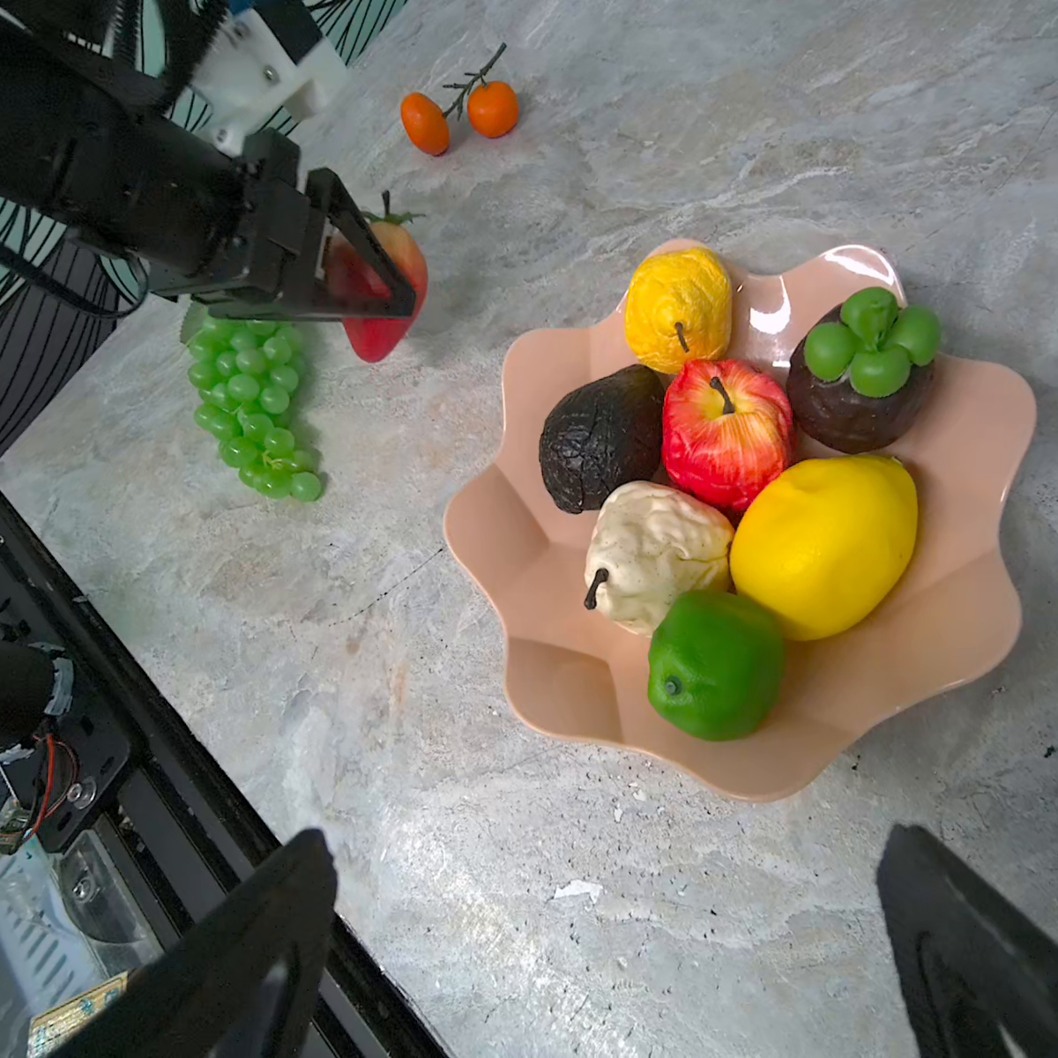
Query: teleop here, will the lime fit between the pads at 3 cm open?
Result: nope
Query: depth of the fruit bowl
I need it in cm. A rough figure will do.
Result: 25
